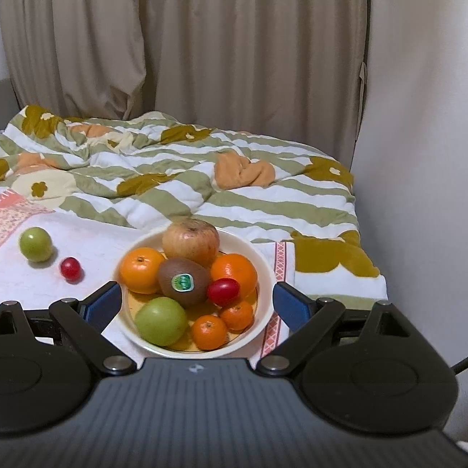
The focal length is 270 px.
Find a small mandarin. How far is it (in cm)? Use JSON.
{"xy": [237, 315], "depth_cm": 27.4}
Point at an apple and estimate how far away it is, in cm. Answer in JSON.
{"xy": [190, 242], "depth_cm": 32.0}
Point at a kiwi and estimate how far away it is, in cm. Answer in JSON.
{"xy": [183, 282], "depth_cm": 27.8}
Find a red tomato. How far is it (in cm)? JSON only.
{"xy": [223, 291], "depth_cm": 27.2}
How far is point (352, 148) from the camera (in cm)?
113.3
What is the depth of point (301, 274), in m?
0.486
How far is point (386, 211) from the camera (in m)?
0.779
